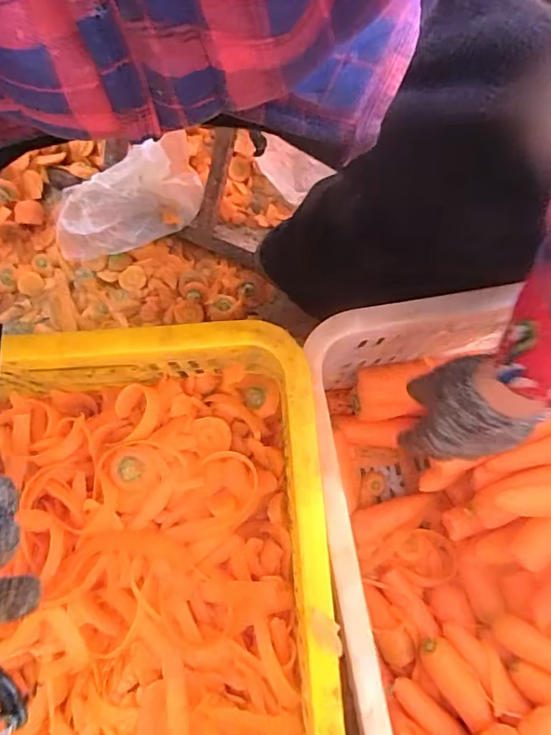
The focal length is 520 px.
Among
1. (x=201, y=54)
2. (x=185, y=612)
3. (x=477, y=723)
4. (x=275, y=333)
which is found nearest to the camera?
(x=201, y=54)

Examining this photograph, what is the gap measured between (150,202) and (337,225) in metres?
0.279

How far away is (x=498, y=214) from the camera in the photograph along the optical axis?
0.357m

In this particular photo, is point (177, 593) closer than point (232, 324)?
No

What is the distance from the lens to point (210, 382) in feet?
1.620

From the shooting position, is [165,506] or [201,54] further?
[165,506]

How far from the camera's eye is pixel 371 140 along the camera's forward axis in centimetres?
29.5

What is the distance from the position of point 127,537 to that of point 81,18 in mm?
401

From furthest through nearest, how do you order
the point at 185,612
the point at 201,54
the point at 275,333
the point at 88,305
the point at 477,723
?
the point at 88,305, the point at 477,723, the point at 185,612, the point at 275,333, the point at 201,54

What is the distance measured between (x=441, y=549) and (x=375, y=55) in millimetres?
531

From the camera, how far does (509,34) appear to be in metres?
0.294

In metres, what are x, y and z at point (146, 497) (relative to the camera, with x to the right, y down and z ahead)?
(-0.117, 0.117, 0.475)

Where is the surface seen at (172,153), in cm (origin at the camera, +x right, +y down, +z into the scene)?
(-11.7, -24.5, 59.9)

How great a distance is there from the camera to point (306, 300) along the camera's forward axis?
1.901ft

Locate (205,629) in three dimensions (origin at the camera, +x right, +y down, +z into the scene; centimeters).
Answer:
(-6.1, 22.9, 45.8)

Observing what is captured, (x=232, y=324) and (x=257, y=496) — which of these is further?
(x=257, y=496)

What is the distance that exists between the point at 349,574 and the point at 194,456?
18.3cm

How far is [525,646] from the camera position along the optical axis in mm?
537

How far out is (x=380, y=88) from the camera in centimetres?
28.7

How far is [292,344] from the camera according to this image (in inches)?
15.08

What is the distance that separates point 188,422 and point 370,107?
0.307m

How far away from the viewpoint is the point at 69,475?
496mm

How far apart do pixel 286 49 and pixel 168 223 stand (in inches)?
20.62
